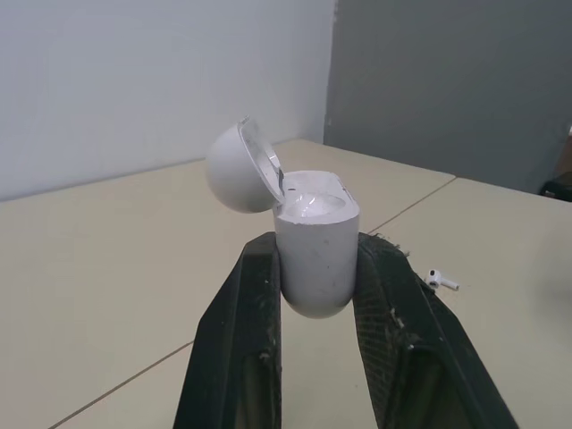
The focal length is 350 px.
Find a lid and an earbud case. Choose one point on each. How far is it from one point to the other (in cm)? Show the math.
Lid: at (237, 166), depth ~ 7.5 cm
Earbud case: at (315, 247), depth ~ 7.6 cm
Offset in the image plane ~ 2.4 cm
Depth offset = 7.6 - 7.5 = 0.1 cm
Distance = sqrt(offset in the image plane**2 + depth offset**2) = sqrt(2.4**2 + 0.1**2) = 2.4 cm
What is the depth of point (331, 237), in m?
0.075
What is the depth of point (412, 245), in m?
0.404
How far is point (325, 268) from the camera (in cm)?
7.8
